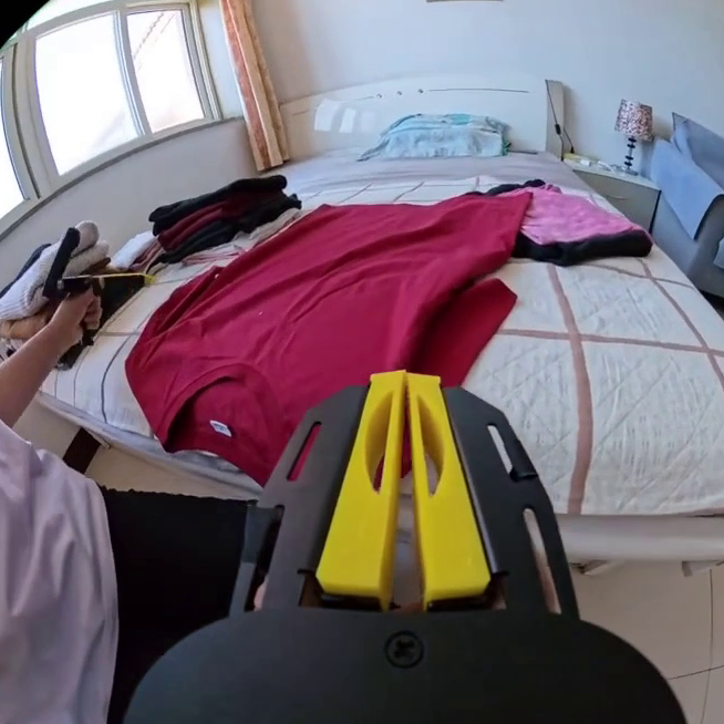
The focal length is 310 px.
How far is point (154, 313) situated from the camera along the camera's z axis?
0.517m

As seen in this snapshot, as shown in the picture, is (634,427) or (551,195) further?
(551,195)

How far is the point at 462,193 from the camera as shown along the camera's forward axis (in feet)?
2.658

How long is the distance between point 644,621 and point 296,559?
37.44 inches

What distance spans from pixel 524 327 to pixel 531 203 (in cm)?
43.4

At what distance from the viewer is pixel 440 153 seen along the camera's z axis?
1.537 m

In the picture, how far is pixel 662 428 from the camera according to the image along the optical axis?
0.185 m

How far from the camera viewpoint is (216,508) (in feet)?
1.123

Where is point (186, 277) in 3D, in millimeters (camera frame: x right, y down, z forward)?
(-437, -220, 709)

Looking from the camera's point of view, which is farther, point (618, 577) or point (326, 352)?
point (618, 577)

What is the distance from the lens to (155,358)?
0.441 m

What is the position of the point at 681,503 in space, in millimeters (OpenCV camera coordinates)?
(284, 115, 158)

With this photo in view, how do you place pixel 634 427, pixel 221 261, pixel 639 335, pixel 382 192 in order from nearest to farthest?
pixel 634 427 < pixel 639 335 < pixel 221 261 < pixel 382 192

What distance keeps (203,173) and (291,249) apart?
172.0cm

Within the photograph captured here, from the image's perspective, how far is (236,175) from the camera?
1.950 m

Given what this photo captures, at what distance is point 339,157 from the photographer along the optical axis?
1.912 metres

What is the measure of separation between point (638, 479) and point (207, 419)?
0.471 m

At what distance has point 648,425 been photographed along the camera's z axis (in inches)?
7.55

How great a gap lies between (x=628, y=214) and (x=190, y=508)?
95.58 inches

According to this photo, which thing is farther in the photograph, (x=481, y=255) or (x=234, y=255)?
(x=234, y=255)

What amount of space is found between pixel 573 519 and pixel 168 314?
0.677 metres

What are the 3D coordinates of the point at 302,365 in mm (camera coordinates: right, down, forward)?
(-67, 3, 348)

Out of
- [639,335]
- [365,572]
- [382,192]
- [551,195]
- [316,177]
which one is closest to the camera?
[365,572]
